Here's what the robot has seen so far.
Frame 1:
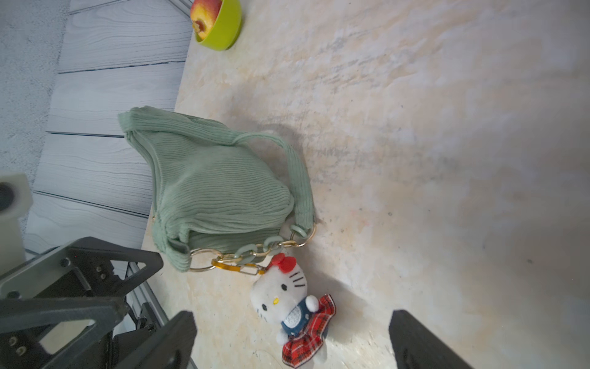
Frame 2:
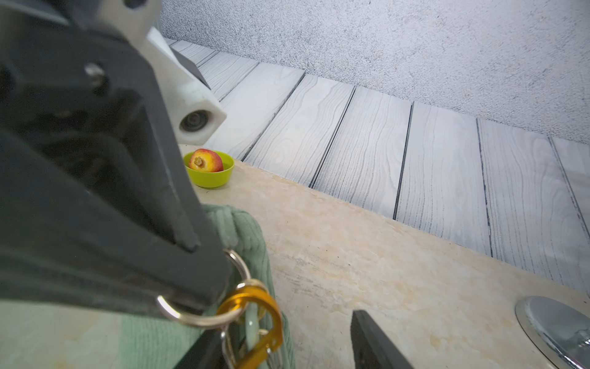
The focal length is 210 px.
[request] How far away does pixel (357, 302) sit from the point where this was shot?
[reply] 30.2cm.
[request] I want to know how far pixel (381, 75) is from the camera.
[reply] 42.6cm.
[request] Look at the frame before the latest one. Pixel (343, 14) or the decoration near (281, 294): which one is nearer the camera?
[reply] The decoration near (281, 294).
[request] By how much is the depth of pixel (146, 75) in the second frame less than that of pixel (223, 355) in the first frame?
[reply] 21.2cm.
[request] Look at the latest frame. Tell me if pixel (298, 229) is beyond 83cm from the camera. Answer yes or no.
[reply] No.
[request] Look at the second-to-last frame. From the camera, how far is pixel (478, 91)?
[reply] 14.5cm.
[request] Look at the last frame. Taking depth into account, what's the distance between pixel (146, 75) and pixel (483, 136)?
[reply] 55.0cm.
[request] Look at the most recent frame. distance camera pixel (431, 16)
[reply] 36.3cm.
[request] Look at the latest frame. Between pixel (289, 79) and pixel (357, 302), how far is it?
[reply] 45.0cm.
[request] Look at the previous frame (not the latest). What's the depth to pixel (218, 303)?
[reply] 30.0cm.
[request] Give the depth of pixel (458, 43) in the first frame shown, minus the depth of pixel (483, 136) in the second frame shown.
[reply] -25.0cm.
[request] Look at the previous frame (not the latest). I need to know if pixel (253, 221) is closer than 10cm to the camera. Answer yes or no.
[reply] No.
